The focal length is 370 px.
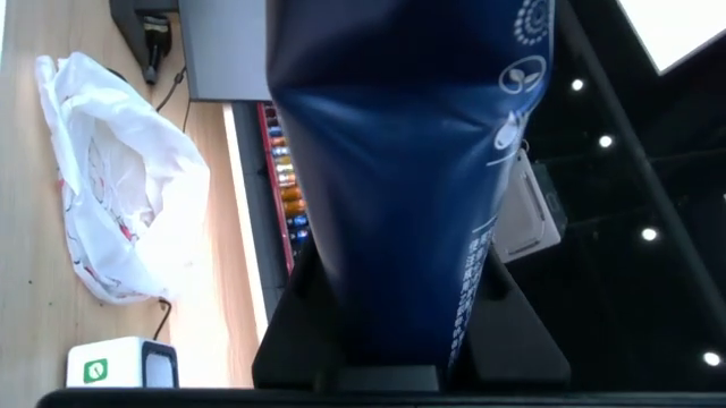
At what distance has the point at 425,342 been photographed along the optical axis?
69mm

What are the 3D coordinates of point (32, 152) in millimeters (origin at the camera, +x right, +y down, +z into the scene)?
(-296, -46, 331)

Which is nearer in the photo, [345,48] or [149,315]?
[345,48]

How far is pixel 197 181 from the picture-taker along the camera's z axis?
0.63m

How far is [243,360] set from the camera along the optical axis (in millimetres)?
697

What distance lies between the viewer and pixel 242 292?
0.74 m

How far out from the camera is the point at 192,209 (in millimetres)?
635

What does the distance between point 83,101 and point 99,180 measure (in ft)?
0.40

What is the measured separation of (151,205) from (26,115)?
0.29m

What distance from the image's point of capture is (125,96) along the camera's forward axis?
0.45m

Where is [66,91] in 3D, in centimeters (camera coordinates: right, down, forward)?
(-28.7, -10.9, 35.9)

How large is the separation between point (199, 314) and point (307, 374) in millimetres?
734

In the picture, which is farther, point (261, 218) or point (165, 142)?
point (261, 218)

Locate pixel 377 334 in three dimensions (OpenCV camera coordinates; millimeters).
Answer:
(3, 24, 68)

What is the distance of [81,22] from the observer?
1.668 feet

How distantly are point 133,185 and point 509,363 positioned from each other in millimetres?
647

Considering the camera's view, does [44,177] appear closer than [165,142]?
Yes

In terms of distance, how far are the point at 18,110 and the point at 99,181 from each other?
157 millimetres

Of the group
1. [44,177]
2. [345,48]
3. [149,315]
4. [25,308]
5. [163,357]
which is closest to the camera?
[345,48]

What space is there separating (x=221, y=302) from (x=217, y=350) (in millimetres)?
90

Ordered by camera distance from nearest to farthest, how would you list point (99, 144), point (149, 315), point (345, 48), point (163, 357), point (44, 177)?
point (345, 48) → point (44, 177) → point (163, 357) → point (99, 144) → point (149, 315)

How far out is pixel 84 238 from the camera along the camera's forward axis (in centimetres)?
36.1

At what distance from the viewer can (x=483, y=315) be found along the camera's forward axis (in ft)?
0.25
